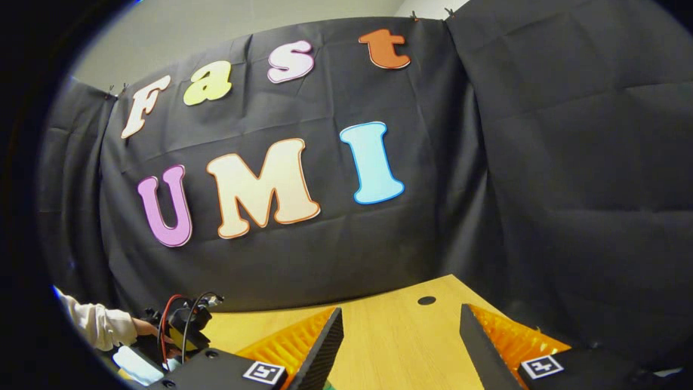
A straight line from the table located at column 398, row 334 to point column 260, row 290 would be 0.521 metres long.
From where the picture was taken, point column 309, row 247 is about 0.783 metres away.
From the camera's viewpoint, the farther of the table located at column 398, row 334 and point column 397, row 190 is point column 397, row 190.
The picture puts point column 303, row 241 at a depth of 0.784 metres.
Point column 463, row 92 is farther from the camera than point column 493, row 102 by 0.130 metres.
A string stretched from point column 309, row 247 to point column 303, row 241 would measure 0.031 metres.
